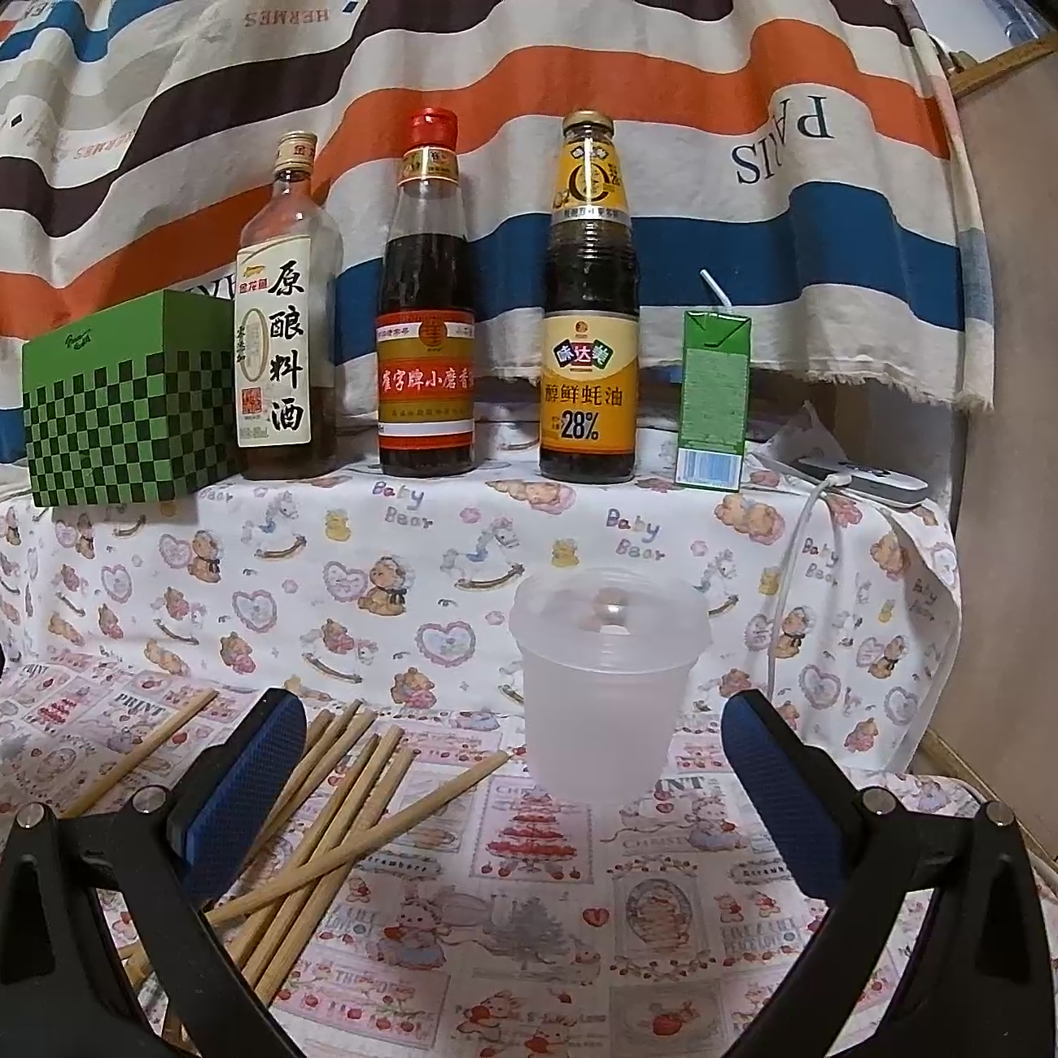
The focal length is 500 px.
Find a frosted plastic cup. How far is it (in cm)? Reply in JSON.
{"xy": [611, 644], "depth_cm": 20.1}
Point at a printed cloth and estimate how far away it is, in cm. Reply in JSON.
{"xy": [525, 924], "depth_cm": 16.0}
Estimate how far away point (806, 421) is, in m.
0.356
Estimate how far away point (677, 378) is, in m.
0.335
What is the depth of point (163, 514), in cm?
27.9
